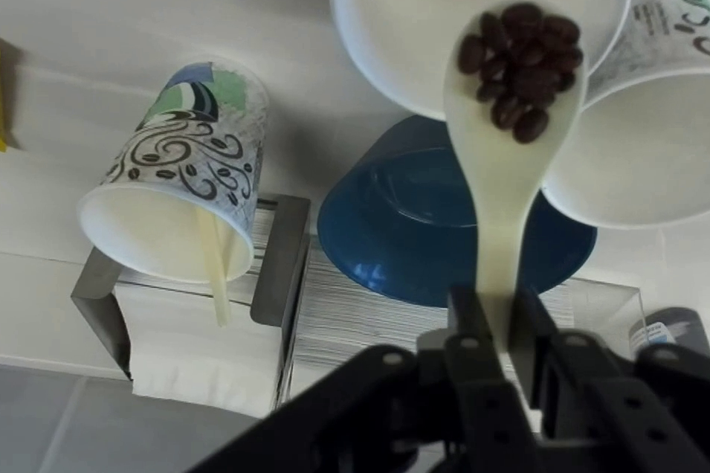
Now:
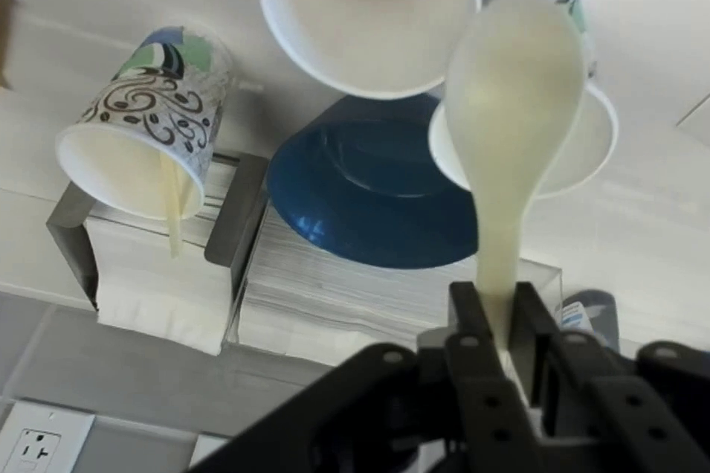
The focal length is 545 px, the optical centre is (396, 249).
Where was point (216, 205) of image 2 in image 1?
[258, 256]
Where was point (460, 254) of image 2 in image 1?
[539, 283]
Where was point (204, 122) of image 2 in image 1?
[246, 168]
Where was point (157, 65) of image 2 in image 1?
[187, 108]
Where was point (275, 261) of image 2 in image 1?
[324, 310]
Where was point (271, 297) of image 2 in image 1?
[324, 352]
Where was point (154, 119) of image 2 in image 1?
[191, 171]
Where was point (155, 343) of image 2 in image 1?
[197, 410]
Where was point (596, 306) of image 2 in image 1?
[679, 324]
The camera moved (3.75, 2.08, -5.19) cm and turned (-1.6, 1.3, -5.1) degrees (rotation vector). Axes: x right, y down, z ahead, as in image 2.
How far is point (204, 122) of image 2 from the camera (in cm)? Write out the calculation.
Same point in image 1: (246, 168)
Lens distortion: small
Without the rotation = (246, 168) rotated by (1.6, -1.3, 5.1) degrees = (240, 138)
Shift in x = 240 − 204 = 36 px
Pixels from centre = 240 − 396 = -156 px
Depth = (focal length × move right − pixels from centre × move ahead) ÷ shift = (545 × 3.75 − (-156) × (-5.19)) ÷ 36 = (2043.75 − 809.64) ÷ 36 = 1234.11 ÷ 36 = 34.3 cm
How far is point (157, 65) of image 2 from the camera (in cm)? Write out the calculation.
Same point in image 1: (187, 108)
Lens distortion: small
Without the rotation = (187, 108) rotated by (1.6, -1.3, 5.1) degrees = (185, 71)
Shift in x = 185 − 157 = 28 px
Pixels from centre = 185 − 396 = -211 px
Depth = (focal length × move right − pixels from centre × move ahead) ÷ shift = (545 × 3.75 − (-211) × (-5.19)) ÷ 28 = (2043.75 − 1095.09) ÷ 28 = 948.66 ÷ 28 = 33.9 cm
